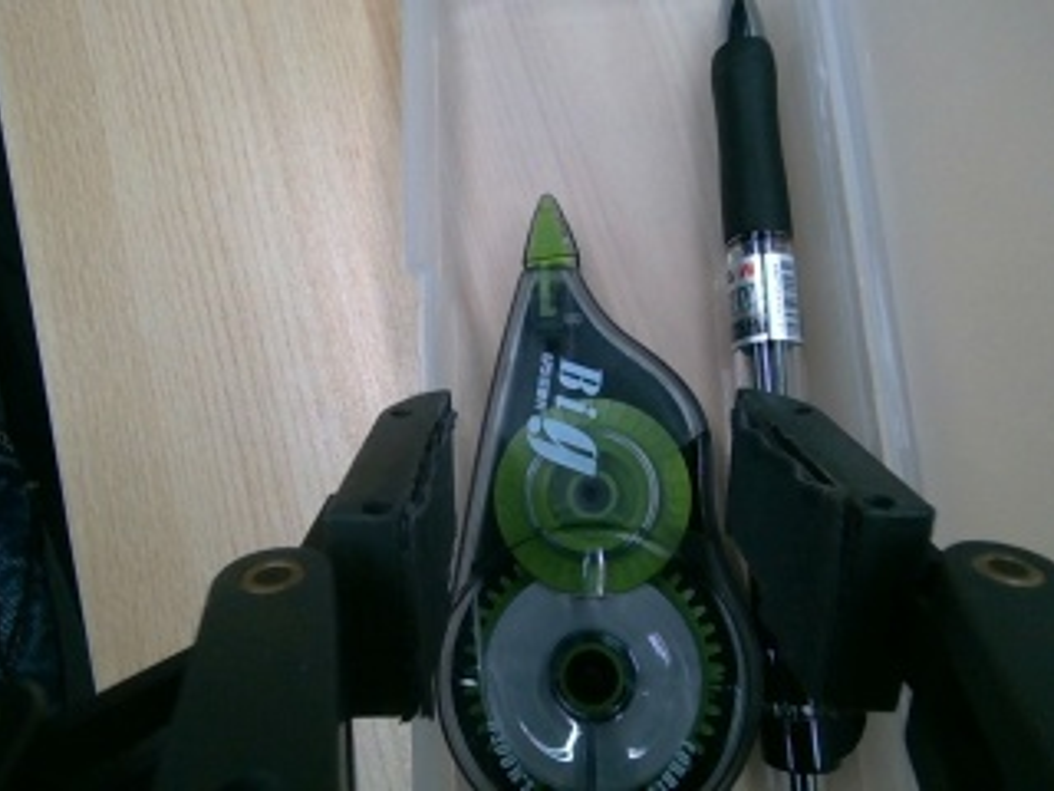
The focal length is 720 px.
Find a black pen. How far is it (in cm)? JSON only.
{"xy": [746, 64], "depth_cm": 12.9}
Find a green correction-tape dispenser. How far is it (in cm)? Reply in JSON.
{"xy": [597, 683], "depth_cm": 8.7}
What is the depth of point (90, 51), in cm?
15.3
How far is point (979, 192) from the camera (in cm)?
13.1
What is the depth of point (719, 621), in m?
0.088
